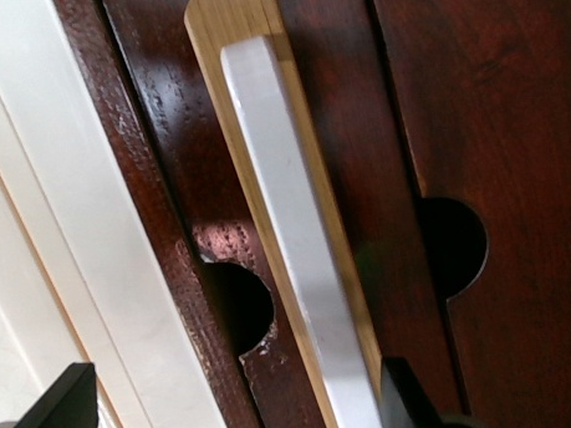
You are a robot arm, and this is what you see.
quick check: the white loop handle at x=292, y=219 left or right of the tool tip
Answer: The white loop handle at x=292, y=219 is positioned to the gripper's right.
